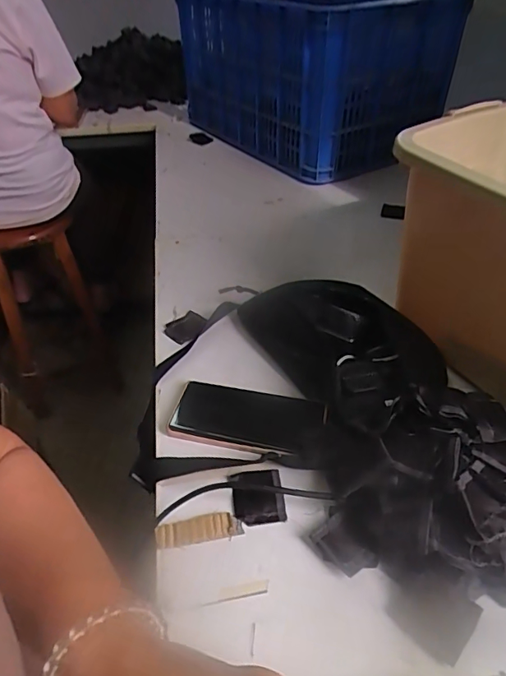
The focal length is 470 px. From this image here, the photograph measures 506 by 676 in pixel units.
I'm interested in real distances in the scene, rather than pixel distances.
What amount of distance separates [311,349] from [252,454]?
171mm

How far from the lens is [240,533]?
1.385ft

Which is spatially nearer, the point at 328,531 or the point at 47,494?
the point at 47,494

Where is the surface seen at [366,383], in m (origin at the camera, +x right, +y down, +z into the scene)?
(0.119, 0.048, 0.492)

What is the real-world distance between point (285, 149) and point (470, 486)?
89.2 centimetres

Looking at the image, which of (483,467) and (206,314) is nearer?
(483,467)

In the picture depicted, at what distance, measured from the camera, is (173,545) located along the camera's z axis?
41.7cm

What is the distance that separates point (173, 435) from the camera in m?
0.51

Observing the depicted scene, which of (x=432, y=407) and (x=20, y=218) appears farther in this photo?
(x=20, y=218)

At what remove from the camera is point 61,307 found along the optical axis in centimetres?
177.0

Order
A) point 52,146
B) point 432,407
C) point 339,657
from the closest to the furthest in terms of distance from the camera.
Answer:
point 339,657 → point 432,407 → point 52,146

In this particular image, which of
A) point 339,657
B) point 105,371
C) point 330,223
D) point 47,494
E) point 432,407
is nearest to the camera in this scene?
point 47,494

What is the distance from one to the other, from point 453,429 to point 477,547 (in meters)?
0.10

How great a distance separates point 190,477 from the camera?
464 mm

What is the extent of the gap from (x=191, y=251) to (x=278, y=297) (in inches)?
10.51

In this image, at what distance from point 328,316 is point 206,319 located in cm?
17.7

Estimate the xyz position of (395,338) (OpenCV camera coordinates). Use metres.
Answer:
(0.176, 0.001, 0.582)

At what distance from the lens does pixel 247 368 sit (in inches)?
22.68

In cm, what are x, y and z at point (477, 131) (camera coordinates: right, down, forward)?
(27.0, -24.8, 56.7)

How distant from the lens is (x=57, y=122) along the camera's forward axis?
1.20 m

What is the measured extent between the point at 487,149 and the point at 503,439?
382mm

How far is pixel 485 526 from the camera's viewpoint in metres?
0.37

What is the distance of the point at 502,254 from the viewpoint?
428 millimetres
